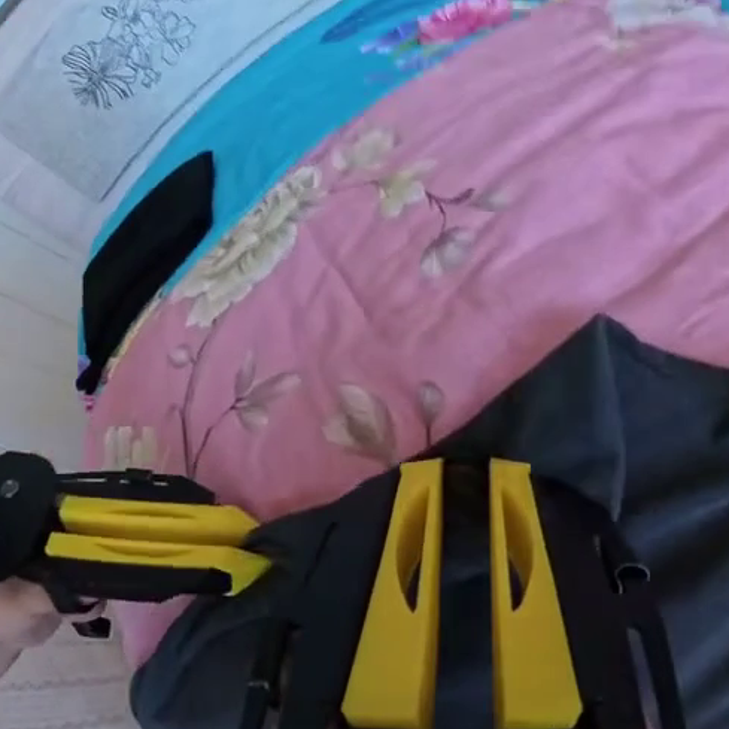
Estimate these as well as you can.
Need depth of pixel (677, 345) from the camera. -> Approx. 14.7 centimetres.
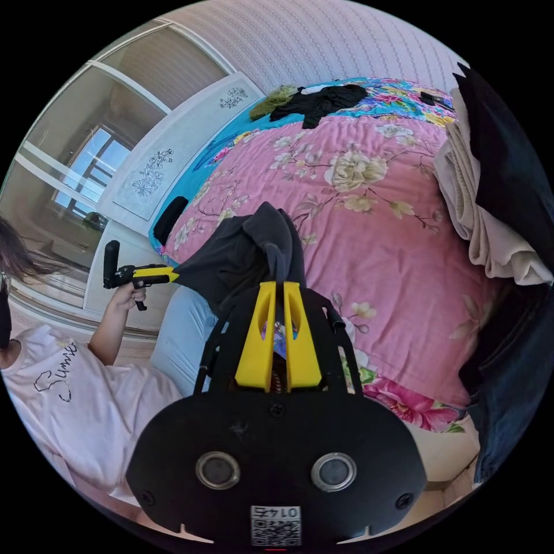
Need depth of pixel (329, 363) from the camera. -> Approx. 6.3 centimetres.
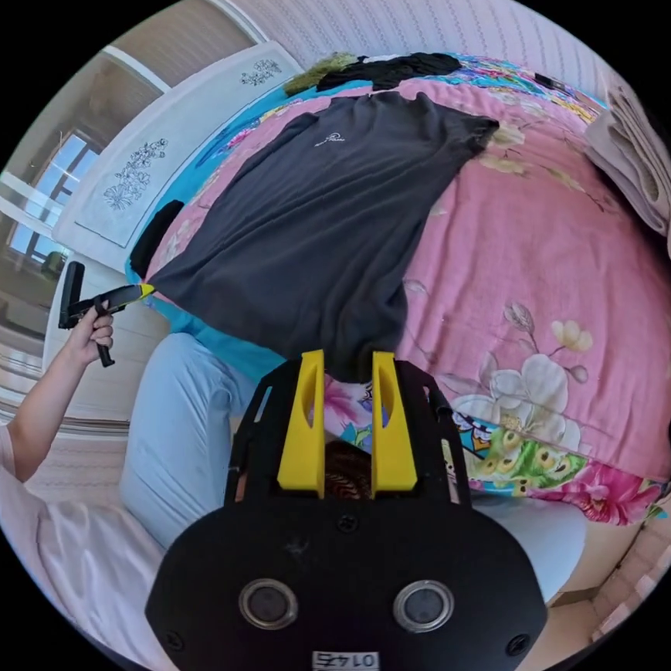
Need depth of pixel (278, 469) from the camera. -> Approx. 6.0 centimetres.
